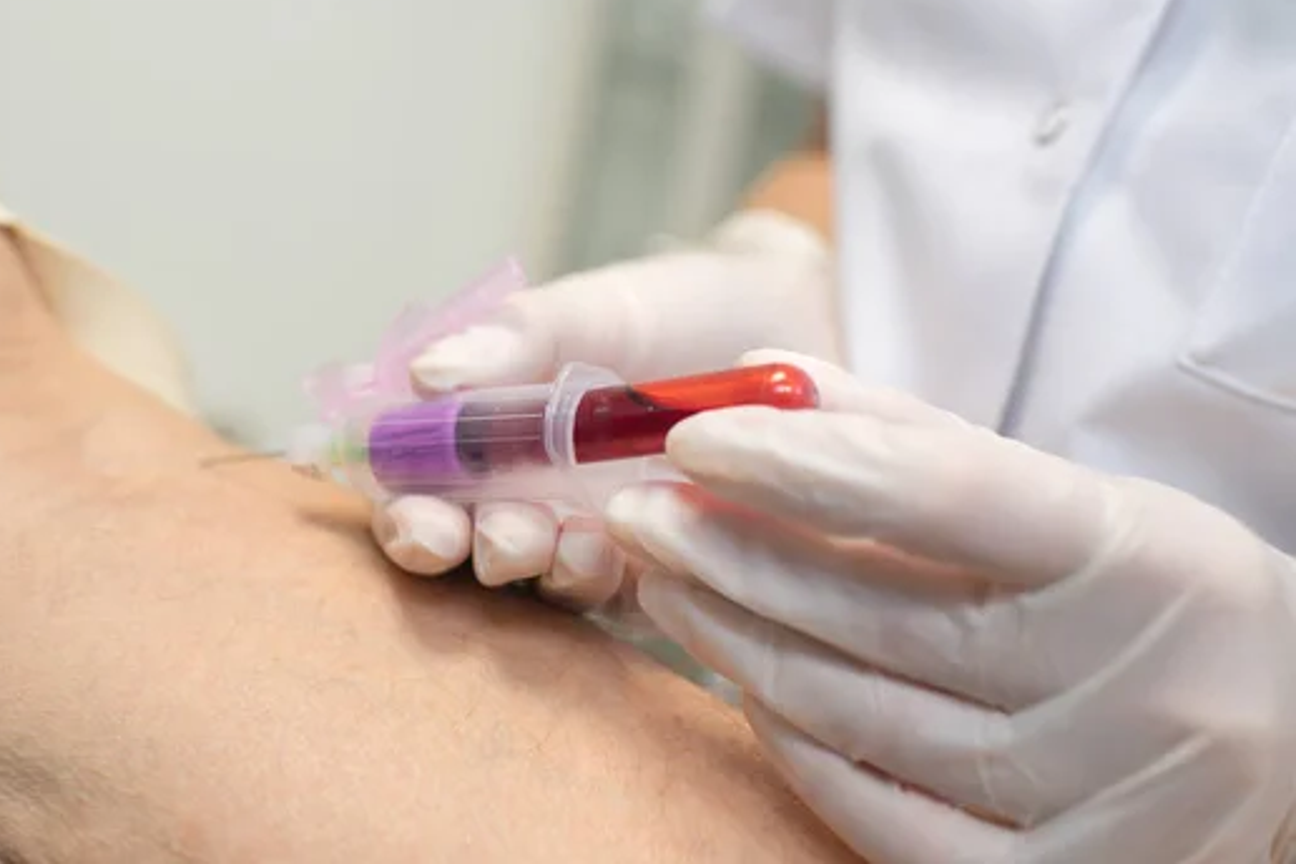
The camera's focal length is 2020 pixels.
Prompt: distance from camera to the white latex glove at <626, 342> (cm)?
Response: Around 42.6 cm.

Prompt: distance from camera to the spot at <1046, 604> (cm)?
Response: Around 31.6 cm.

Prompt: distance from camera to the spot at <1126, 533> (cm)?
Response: Around 31.3 cm.

